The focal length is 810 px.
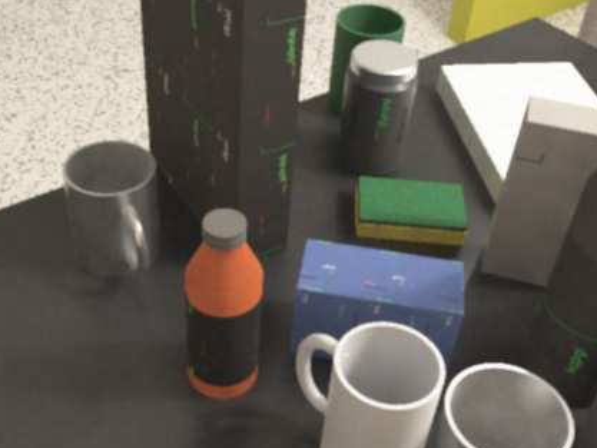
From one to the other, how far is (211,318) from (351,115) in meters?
0.327

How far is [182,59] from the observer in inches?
27.62

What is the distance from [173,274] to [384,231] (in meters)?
0.205

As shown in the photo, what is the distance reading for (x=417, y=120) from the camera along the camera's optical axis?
953 mm

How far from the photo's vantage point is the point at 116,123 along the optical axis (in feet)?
6.739

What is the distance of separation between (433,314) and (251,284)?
0.148 metres

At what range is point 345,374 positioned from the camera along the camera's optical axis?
22.61 inches

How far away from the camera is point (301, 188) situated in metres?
0.843

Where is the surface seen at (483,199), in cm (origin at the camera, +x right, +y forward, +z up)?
(19.1, 85.0, 2.5)

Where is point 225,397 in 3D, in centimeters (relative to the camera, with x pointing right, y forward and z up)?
(-5.7, 63.5, -13.6)

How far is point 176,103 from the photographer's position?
74.6 centimetres

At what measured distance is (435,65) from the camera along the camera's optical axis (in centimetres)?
105.4

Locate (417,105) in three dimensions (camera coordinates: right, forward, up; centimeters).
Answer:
(14.2, 97.9, 14.2)

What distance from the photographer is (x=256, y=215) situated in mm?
716

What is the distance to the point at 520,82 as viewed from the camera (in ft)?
3.186
